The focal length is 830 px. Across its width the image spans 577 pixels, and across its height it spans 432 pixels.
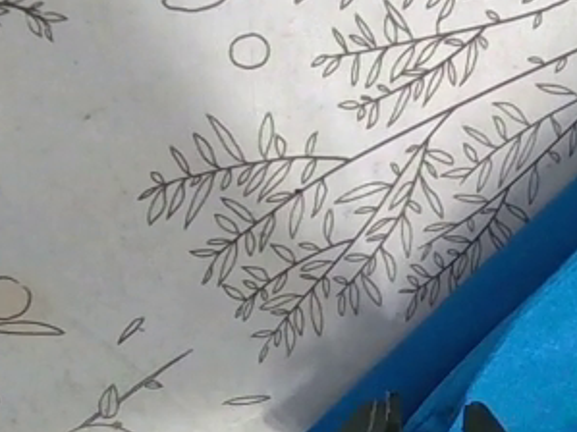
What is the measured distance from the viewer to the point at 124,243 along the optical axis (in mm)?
143

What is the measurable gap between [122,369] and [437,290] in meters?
0.061

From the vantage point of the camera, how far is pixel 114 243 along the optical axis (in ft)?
0.468

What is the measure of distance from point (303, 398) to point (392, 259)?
32 millimetres

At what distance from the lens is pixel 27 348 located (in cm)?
14.3

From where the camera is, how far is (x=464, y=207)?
161 mm

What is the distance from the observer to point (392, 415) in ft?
0.438

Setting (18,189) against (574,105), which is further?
(574,105)

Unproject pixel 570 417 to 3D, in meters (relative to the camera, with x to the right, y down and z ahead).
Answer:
(0.063, 0.045, 0.176)

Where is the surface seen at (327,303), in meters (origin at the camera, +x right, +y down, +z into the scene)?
(0.008, 0.017, 0.158)

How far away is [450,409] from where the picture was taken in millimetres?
162

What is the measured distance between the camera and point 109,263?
0.143 metres

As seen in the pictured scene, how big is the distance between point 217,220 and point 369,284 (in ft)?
0.106

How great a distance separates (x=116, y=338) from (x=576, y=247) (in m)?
0.089

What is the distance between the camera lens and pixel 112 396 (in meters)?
0.150

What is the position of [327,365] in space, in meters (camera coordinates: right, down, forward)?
(0.008, 0.029, 0.162)

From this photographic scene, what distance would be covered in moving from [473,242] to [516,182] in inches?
0.58

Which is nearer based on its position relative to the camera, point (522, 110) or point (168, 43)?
point (168, 43)

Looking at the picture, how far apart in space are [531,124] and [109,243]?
8.1 centimetres

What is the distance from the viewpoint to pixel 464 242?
0.163 meters
